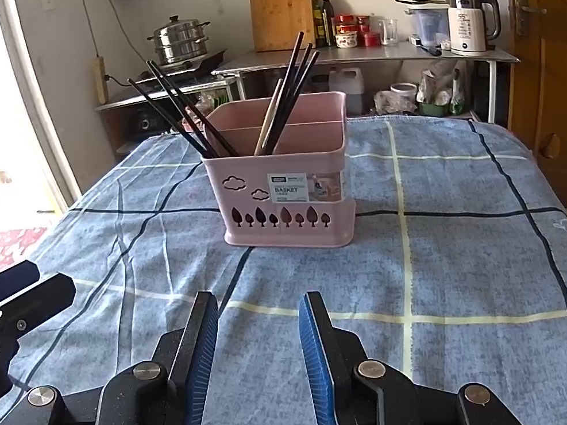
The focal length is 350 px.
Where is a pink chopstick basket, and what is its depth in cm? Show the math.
Pixel: (288, 198)
Endpoints: (210, 180), (346, 168)
Size in pixels = √((346 - 210)² + (180 - 168)²) = 137 px
True size ≈ 14.2 cm
Distance = focal length × true size / size in pixels = 350 × 14.2 / 137 = 36.3 cm
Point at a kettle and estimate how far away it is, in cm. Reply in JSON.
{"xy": [470, 37], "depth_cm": 97.4}
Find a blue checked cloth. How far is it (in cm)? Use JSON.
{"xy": [492, 294], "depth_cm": 26.1}
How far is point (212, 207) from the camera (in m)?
0.484
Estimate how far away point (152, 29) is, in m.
1.750
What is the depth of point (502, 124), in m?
1.216
